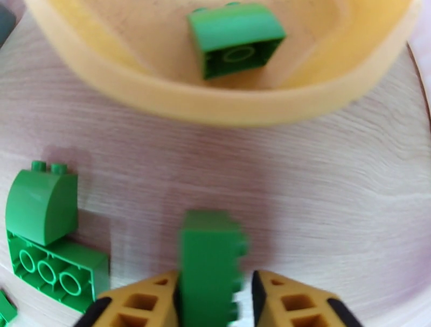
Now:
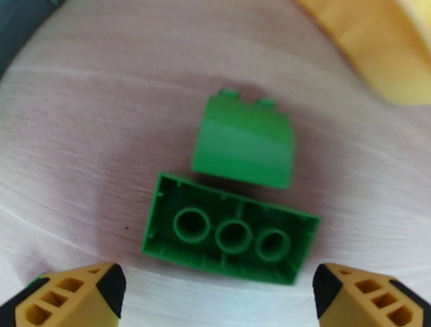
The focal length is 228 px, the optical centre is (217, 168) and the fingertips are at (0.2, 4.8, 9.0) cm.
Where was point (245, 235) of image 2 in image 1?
[53, 272]
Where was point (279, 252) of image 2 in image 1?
[77, 289]
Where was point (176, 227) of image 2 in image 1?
[21, 261]
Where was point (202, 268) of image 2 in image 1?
[41, 291]
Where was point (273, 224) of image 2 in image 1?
[69, 267]
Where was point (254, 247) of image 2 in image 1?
[60, 282]
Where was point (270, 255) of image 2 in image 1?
[72, 290]
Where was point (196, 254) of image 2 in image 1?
[40, 280]
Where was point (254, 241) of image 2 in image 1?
[58, 278]
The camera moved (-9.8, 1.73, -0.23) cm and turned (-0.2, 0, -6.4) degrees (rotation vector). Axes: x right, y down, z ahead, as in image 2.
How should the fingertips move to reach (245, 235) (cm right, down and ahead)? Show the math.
In image 1: (53, 272)
Lens distortion: too large to triangulate
Depth ≈ 8.2 cm
Right of the camera = (x - centre x) · depth / focal length = (245 - 217) · 8.2 / 228 = 1.0 cm
Down from the camera = (y - centre y) · depth / focal length = (235 - 168) · 8.2 / 228 = 2.4 cm
From the fingertips = (right, down, depth) - fingertips = (1.0, 2.4, 8.2) - (0.2, 4.8, 9.0) = (0.8, -2.4, -0.8) cm
Between the fingers? no
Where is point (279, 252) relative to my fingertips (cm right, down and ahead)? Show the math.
In image 1: (77, 289)
Lens distortion: too large to triangulate
Depth ≈ 8.2 cm
Right of the camera ≈ 2.4 cm
Down from the camera ≈ 3.3 cm
From the fingertips = (right, down, depth) - fingertips = (2.4, 3.3, 8.2) - (0.2, 4.8, 9.0) = (2.2, -1.5, -0.8) cm
Between the fingers? maybe
